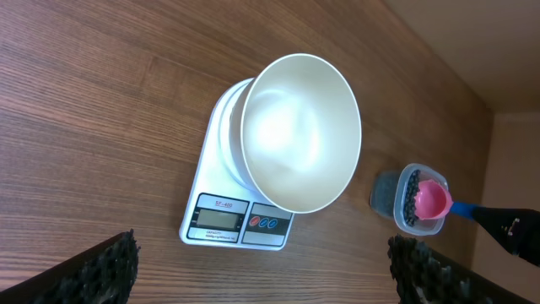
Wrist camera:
Please compute the straight-line distance between the point at (46, 13) and the point at (79, 48). (in millimetres) Roughly is fine. Reply in plain English.
Answer:
Around 36 mm.
Please compute the straight-line distance between the point at (336, 79) and the point at (521, 174). (in millimetres) Roughly is fine. Reply in plain English.
Answer:
Around 766 mm.
Please compute the straight-line distance between the point at (527, 48) and the point at (221, 181). (in millimetres) Roughly is fine. Reply in plain English.
Answer:
Around 672 mm.
Where along the depth axis is the point at (221, 181), counting from the camera (millimetres)? Roughly is fine. Reply in plain English.
Answer:
323 mm from the camera.
Estimate how far from the lens the point at (527, 48) is. (in millimetres) Roughly is fine. Reply in plain English.
Answer:
It's about 552 mm away.
